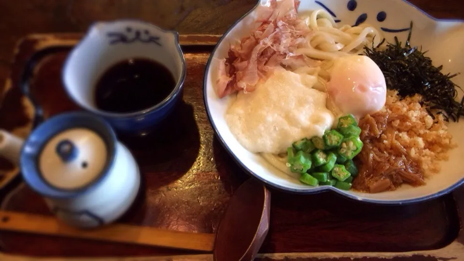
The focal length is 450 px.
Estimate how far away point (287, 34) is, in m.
0.386
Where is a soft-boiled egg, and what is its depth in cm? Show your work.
Pixel: (357, 86)
Edge pixels: (340, 58), (374, 112)
Size in pixels = √((374 - 340)² + (112 - 58)²) = 64 px
Actual size ≈ 5.3 cm
Distance from the camera = focal length × actual size / size in pixels = 450 × 5.3 / 64 = 37.3 cm
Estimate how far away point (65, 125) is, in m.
0.274
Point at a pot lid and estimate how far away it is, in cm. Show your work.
Pixel: (68, 155)
Edge pixels: (24, 179), (112, 130)
Size in pixels = √((112 - 24)² + (179 - 130)²) = 101 px
Actual size ≈ 6.0 cm
Distance from the camera = focal length × actual size / size in pixels = 450 × 6.0 / 101 = 26.7 cm
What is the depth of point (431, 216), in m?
0.353
